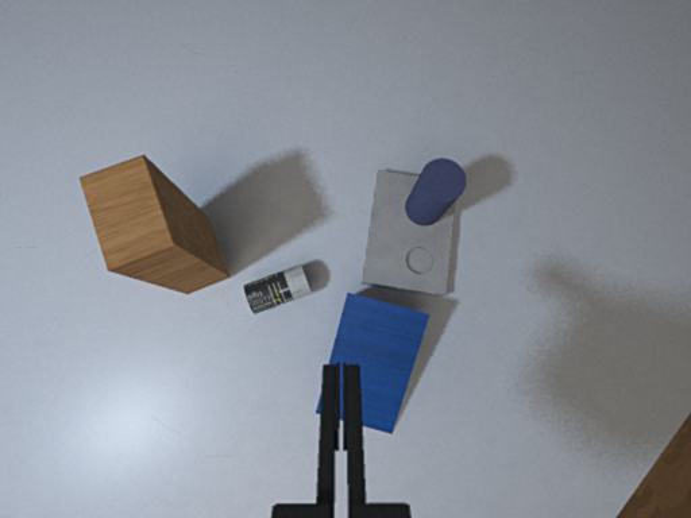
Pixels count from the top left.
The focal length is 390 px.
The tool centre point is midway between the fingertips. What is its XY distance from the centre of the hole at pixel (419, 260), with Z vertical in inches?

4.1

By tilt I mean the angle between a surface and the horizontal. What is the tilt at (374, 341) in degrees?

23

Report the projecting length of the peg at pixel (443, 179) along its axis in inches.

2.4

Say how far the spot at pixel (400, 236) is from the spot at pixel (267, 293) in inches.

4.8

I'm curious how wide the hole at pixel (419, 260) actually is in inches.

0.9

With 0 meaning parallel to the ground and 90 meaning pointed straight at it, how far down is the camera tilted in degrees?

78

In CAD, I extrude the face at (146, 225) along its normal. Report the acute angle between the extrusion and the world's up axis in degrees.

0

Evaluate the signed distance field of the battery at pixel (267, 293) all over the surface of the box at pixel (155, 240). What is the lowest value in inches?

0.7

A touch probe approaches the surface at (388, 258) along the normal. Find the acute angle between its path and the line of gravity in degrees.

0

